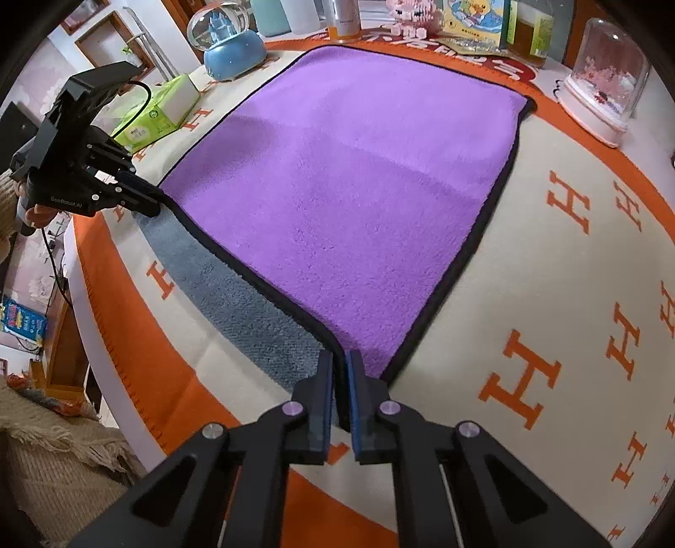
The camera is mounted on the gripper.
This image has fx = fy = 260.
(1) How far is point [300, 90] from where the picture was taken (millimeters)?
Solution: roughly 217 mm
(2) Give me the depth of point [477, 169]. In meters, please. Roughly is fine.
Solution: roughly 0.15 m
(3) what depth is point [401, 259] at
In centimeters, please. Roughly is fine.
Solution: roughly 15 cm
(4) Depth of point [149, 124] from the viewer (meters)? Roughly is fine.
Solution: roughly 0.23 m
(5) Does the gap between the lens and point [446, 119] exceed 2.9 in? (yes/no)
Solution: yes
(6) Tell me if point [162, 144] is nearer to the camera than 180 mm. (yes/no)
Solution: no
